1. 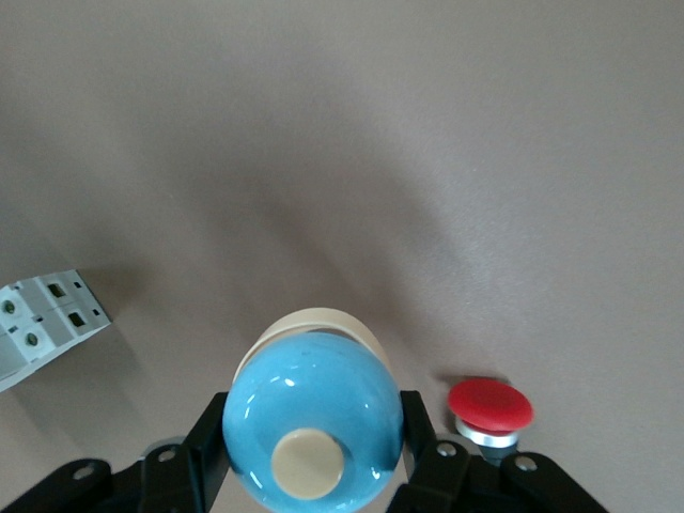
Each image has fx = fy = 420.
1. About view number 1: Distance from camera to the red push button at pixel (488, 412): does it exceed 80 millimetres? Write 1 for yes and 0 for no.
1
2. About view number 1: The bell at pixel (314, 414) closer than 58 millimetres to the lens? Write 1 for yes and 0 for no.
0
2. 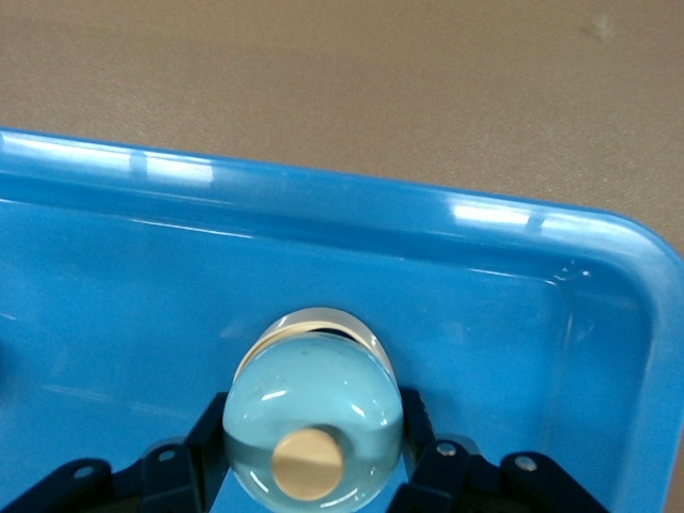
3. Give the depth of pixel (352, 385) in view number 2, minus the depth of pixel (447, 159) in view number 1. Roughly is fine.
-73 millimetres
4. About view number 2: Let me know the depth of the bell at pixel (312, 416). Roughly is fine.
Around 117 millimetres
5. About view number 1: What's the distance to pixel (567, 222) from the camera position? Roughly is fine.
Around 193 millimetres
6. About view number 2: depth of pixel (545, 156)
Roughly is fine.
Around 141 millimetres
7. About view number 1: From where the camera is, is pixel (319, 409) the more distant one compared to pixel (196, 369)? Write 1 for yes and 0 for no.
0
